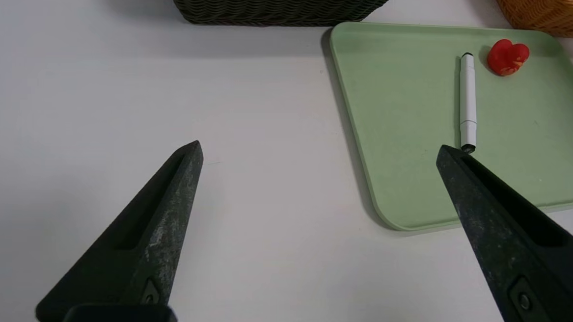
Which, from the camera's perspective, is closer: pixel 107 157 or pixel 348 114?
pixel 107 157

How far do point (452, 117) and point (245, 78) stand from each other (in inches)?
10.07

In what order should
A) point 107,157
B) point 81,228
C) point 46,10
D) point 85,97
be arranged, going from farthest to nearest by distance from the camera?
point 46,10, point 85,97, point 107,157, point 81,228

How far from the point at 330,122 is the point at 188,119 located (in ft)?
0.49

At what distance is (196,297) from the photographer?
0.828 feet

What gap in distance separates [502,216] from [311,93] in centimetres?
29.1

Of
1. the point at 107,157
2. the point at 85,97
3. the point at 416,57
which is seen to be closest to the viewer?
the point at 107,157

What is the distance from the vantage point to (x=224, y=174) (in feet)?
0.98

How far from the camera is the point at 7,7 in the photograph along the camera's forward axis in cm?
33.1

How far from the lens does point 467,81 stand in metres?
0.40

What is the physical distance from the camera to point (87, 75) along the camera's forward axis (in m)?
0.32

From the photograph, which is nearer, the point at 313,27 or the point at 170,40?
the point at 170,40

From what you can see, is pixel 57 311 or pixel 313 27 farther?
pixel 313 27

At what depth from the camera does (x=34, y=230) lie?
250 mm

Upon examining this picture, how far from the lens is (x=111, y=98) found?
1.016ft

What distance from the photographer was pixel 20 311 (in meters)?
0.23

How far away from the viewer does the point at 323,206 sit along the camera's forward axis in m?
0.30

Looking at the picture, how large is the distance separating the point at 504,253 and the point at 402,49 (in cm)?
38.8

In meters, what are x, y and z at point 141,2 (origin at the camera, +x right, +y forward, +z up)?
(-0.167, 0.367, 0.183)

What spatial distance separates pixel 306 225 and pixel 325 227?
0.02 m

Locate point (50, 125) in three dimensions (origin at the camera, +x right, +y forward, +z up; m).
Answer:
(-0.212, 0.287, 0.032)

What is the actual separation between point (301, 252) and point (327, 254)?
24 millimetres

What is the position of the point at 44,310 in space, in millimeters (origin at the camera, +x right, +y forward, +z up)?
(-47, 62, -29)
